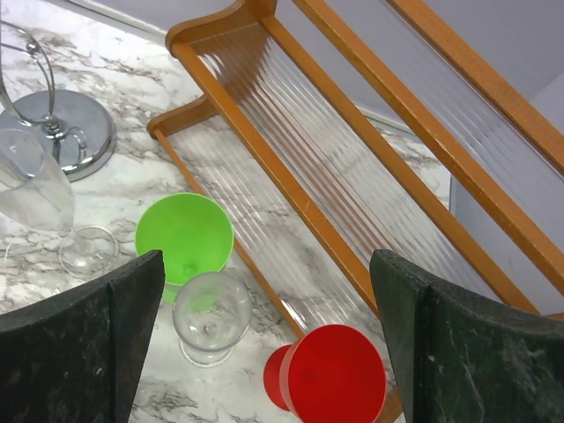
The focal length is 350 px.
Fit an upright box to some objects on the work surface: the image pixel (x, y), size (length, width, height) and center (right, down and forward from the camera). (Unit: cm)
- clear wine glass: [212, 311], [5.5, 5.3, 21.0], [-6.9, 11.2, 32.5] cm

